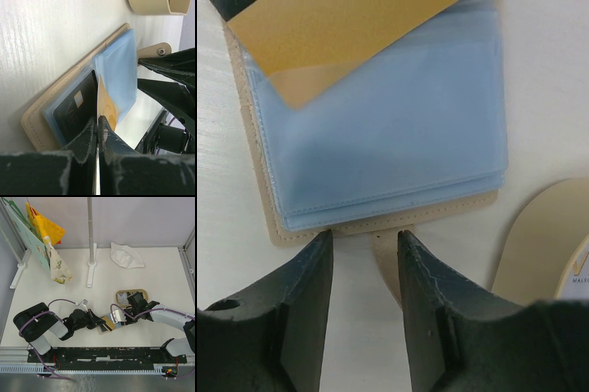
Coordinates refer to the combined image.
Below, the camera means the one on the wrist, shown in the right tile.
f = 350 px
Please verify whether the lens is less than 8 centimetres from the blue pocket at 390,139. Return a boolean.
False
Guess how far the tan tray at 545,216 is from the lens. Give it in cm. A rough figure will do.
16
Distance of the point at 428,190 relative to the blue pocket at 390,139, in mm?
27
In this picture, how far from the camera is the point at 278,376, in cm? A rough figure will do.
6
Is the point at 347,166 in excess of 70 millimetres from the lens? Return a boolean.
True
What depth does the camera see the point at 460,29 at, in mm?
134
